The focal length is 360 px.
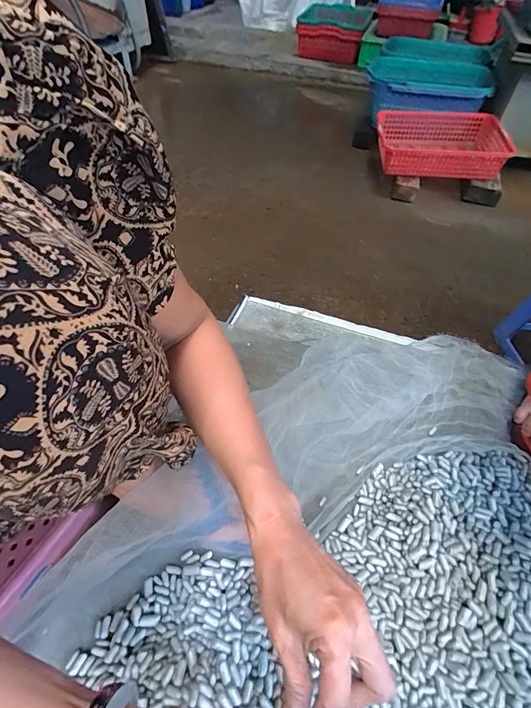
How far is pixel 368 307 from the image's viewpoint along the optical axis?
2.999 ft

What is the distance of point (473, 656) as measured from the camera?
37.0 cm

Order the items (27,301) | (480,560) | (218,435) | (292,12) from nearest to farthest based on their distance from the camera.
(27,301), (218,435), (480,560), (292,12)

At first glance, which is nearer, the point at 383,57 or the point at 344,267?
the point at 344,267

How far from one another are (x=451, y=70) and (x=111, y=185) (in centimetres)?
189.4

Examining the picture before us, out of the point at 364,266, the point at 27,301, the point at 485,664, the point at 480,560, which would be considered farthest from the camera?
the point at 364,266

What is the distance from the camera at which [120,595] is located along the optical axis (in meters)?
0.406

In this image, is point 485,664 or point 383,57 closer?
point 485,664

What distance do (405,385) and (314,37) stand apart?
7.332ft

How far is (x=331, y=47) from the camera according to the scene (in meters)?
1.989

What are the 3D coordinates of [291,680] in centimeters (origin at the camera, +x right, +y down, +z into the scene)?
(1.7, 21.4, 23.7)

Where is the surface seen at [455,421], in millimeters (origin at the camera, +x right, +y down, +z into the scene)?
(288, 103, 549)

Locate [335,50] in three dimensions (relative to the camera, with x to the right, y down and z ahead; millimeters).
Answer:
(384, -1669, 2000)

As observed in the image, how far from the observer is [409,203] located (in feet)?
4.130

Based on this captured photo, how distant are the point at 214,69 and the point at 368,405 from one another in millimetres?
2126

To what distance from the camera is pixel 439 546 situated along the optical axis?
420 millimetres

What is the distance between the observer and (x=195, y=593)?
0.399 metres

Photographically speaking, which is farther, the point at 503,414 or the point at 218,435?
the point at 503,414

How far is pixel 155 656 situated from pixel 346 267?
92.8 centimetres

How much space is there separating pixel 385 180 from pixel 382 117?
0.284 m

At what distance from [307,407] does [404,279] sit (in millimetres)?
673

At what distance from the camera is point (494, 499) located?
449 millimetres

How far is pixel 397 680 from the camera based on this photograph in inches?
14.13
